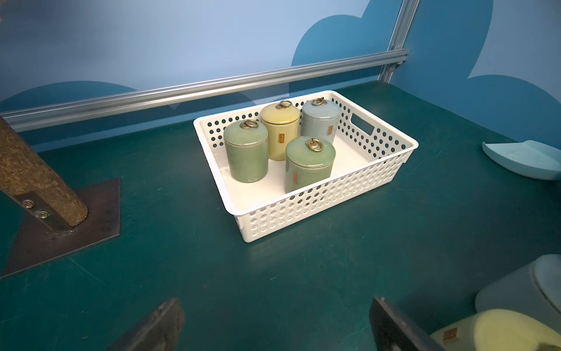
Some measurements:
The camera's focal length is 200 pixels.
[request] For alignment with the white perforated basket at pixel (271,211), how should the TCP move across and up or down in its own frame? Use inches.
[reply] 0.3 inches left / 2.2 inches down.
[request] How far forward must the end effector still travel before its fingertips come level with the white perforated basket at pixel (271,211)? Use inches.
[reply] Around 6.4 inches.
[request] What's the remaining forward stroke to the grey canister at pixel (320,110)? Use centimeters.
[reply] Around 35.9 centimeters.
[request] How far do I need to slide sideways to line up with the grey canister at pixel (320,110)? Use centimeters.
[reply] 8.8 centimeters right.
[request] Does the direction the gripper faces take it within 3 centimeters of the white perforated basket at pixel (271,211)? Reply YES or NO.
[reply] NO.
